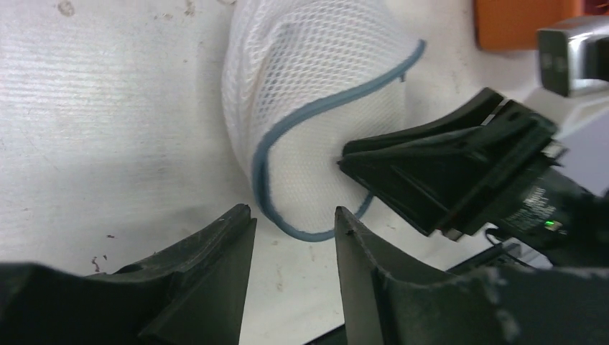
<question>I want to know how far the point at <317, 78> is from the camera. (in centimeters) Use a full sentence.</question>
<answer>The camera is separated from the point at <317, 78> by 16.6 cm.</answer>
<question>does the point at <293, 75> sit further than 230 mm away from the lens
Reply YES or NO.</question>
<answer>NO</answer>
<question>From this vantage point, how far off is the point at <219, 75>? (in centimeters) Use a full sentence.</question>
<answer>From where the picture was taken, the point at <219, 75> is about 19.8 cm away.</answer>
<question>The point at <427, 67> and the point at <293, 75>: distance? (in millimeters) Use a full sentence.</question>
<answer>distance from the point at <427, 67> to the point at <293, 75> is roughly 228 mm</answer>
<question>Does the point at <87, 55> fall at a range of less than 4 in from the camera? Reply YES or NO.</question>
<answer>NO</answer>
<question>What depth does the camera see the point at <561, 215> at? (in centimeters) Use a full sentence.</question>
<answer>Along the camera's viewing axis, the point at <561, 215> is 20.4 cm out.</answer>
